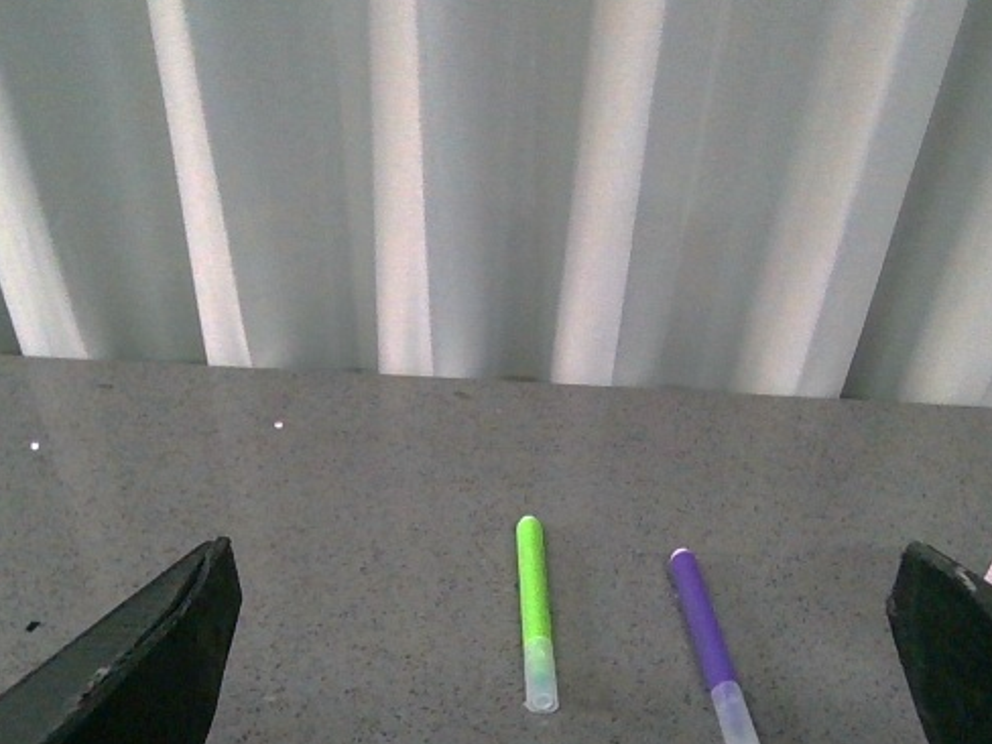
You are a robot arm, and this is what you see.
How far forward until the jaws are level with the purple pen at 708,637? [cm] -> 23.3cm in the pointing direction.
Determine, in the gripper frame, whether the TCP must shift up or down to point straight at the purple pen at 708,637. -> Shift down.
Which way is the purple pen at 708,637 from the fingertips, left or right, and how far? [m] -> About 0.111m right.
